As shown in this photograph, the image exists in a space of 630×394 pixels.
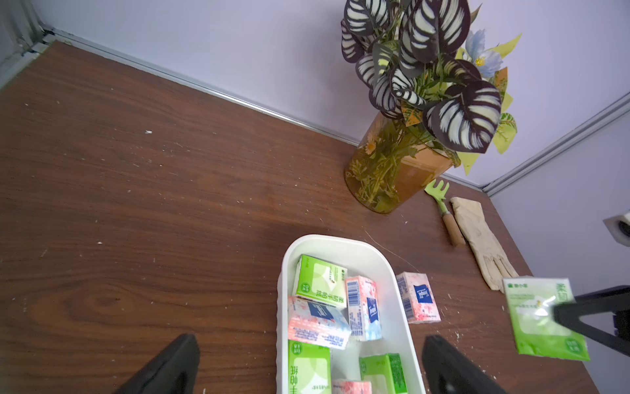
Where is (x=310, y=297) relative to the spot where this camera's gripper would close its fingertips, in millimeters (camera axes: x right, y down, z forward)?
(-7, 51, 192)

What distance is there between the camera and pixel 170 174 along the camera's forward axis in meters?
0.324

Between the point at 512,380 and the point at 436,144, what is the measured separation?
420 millimetres

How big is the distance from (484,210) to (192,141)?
818mm

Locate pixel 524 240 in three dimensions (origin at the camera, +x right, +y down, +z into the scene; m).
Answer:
(0.641, 0.074, 0.675)

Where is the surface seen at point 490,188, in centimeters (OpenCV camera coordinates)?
(60.3, -8.3, 76.0)

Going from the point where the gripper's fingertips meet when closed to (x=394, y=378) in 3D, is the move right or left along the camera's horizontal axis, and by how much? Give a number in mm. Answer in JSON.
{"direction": "right", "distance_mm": 90}

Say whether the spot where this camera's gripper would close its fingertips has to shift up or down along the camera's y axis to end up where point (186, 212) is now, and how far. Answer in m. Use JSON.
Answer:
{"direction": "up", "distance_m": 0.052}

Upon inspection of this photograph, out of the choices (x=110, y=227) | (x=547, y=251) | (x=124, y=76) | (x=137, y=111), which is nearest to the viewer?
(x=110, y=227)

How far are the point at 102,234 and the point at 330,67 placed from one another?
1.475ft

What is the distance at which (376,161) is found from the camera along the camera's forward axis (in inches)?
16.20

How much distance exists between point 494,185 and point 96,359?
3.293 ft

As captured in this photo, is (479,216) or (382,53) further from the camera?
(479,216)

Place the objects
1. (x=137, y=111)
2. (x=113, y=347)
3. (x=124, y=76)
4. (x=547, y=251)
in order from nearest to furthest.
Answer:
(x=113, y=347), (x=137, y=111), (x=124, y=76), (x=547, y=251)

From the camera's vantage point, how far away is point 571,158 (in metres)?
0.625

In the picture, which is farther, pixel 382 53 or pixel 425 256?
pixel 425 256

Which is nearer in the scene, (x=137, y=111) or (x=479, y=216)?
(x=137, y=111)

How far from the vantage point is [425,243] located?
1.593ft

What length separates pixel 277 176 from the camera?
16.06 inches

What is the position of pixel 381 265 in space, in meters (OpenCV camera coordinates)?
(0.097, 0.072, 0.328)

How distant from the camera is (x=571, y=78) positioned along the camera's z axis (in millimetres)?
499

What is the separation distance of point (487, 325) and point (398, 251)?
225 millimetres

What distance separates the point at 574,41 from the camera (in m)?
0.440

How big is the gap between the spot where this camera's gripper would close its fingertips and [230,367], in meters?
0.201

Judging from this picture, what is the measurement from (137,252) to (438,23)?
40.0cm

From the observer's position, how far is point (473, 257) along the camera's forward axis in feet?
1.750

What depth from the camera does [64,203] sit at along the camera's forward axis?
9.99 inches
